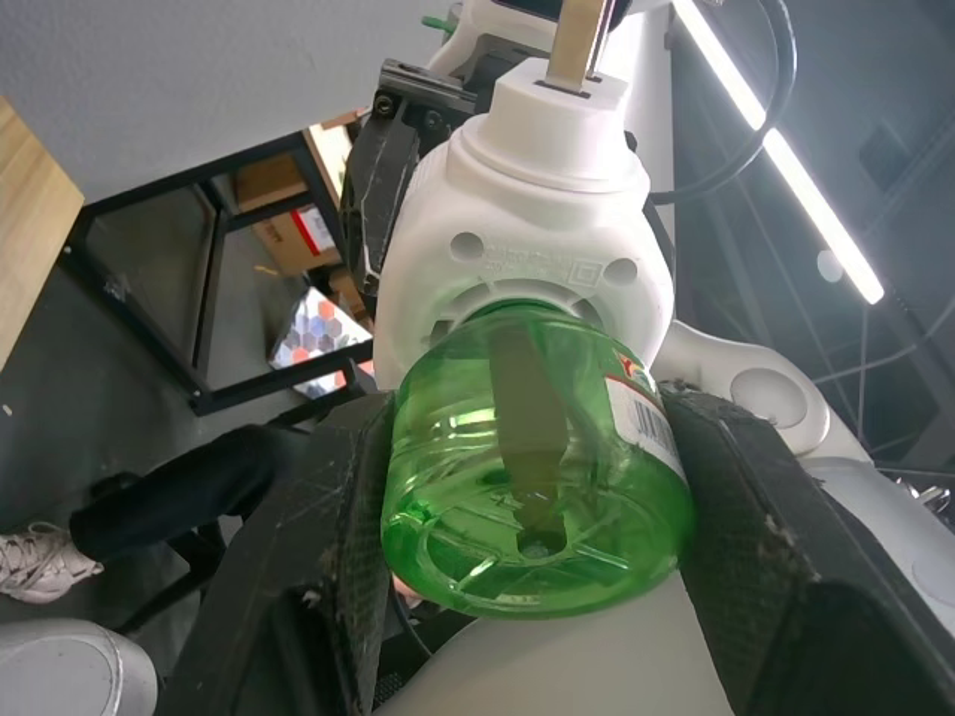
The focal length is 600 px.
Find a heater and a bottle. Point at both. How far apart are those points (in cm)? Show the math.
Heater: at (523, 194), depth ≈ 8.9 cm
Bottle: at (539, 478), depth ≈ 7.1 cm
Gap in the image plane ≈ 3.9 cm
Depth gap = 8.9 - 7.1 = 1.8 cm
Straight-line distance = √(gap in the image plane² + depth gap²) = √(3.9² + 1.8²) = 4.3 cm
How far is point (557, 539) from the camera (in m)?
0.077
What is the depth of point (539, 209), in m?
0.090
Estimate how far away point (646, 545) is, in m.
0.077
